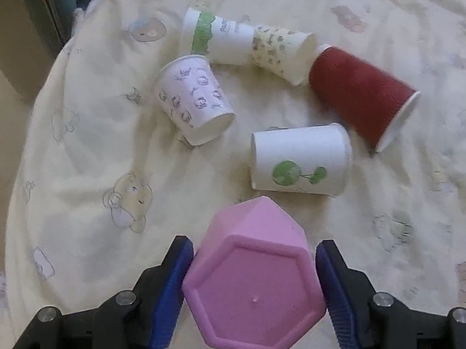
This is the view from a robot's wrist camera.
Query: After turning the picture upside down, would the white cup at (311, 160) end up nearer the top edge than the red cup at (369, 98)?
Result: yes
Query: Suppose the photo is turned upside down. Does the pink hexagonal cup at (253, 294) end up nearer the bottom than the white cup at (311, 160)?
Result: no
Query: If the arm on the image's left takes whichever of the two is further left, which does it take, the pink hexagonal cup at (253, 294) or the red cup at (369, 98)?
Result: the pink hexagonal cup
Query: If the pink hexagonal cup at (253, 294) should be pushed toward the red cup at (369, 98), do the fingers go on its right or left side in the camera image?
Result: left
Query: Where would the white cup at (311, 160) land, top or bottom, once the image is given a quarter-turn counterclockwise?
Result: top
